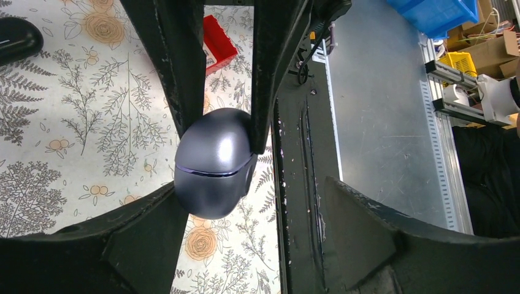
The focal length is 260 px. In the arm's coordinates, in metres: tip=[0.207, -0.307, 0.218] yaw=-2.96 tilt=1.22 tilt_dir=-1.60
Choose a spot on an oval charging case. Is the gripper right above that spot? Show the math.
Oval charging case: pixel (215, 159)
Where the gripper would land: (177, 206)
Error right in the image ≈ -0.039 m (as if seen from straight overhead; perspective puts the point's pixel right of the landing spot)
Error up in the image ≈ 0.000 m
Image right, in the arm's axes = (cos(yaw), sin(yaw)) = (cos(-2.96), sin(-2.96)) = (-0.984, -0.181)
Image up, in the arm's axes = (-sin(yaw), cos(yaw)) = (0.181, -0.984)
Move = error right * image right + error up * image up = -0.039 * (-0.984, -0.181) + 0.000 * (0.181, -0.984) = (0.038, 0.007) m
Target = tip + move = (0.207, -0.307) + (0.038, 0.007) = (0.245, -0.300) m
Distance to move = sqrt(0.038^2 + 0.007^2) = 0.039 m
Lined up (within 0.02 m)? 0.039 >= 0.02, so no
